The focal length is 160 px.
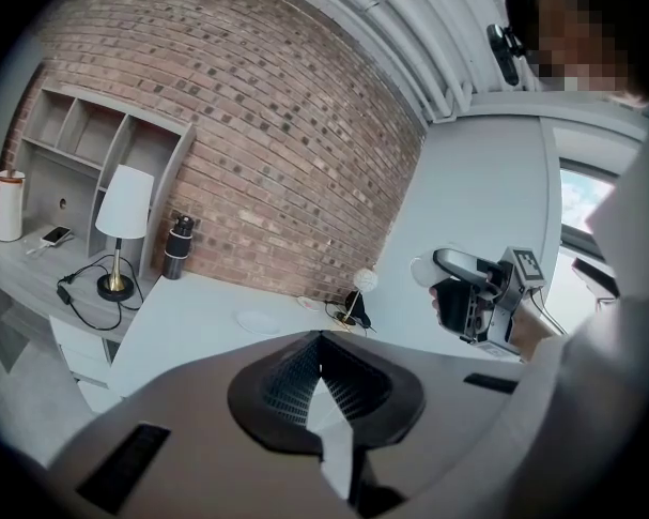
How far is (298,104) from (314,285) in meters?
1.04

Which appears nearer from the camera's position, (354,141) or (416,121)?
(354,141)

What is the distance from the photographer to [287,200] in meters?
0.76

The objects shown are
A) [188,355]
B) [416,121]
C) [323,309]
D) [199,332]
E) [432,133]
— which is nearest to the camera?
[188,355]

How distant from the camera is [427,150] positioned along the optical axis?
1.21 metres

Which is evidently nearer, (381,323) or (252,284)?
(252,284)

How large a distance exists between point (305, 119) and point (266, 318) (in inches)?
38.11

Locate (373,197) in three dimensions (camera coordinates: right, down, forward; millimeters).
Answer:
(349, -436, 1073)

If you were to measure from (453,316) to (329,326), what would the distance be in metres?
0.69

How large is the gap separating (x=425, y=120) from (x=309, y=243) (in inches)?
66.48

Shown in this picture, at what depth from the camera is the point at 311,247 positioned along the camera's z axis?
93.5cm

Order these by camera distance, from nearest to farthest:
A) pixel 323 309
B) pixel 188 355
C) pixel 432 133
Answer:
1. pixel 188 355
2. pixel 323 309
3. pixel 432 133

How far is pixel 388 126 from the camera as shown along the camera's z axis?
94.0cm

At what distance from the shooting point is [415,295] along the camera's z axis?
3.533 feet

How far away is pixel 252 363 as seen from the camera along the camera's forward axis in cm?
6.6

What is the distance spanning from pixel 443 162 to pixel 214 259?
183.1 centimetres

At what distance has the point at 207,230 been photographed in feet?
2.01

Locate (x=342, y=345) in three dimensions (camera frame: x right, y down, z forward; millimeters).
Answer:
(11, 51, 90)

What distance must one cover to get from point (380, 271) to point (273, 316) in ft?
3.04

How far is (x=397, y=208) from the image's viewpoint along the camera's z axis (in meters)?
1.25

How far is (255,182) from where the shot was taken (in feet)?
2.14

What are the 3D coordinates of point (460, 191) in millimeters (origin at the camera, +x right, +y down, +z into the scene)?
(1066, -524, 995)

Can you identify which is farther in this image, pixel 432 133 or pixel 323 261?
pixel 432 133
